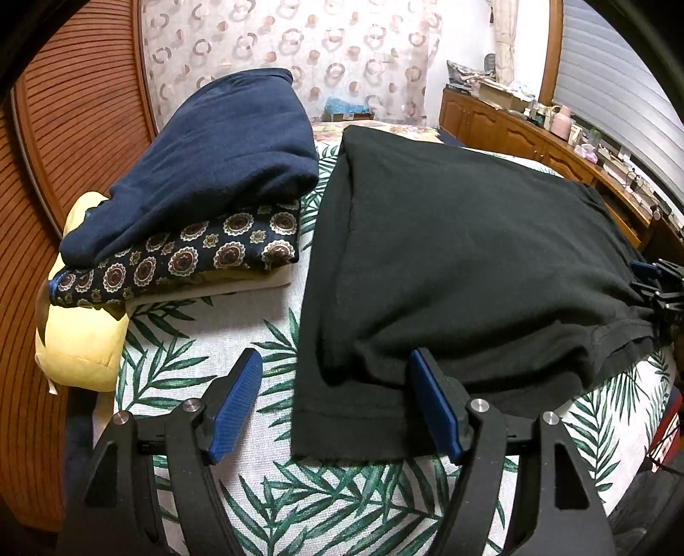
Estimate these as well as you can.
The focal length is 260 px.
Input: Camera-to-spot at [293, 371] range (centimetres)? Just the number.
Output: 12
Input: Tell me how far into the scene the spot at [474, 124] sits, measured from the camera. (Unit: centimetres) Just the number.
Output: 151
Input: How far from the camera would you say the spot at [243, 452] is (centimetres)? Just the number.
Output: 10
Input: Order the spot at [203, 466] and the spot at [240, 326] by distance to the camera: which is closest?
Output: spot at [203, 466]
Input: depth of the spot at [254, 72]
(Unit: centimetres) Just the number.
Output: 23
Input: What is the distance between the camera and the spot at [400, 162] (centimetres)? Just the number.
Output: 23
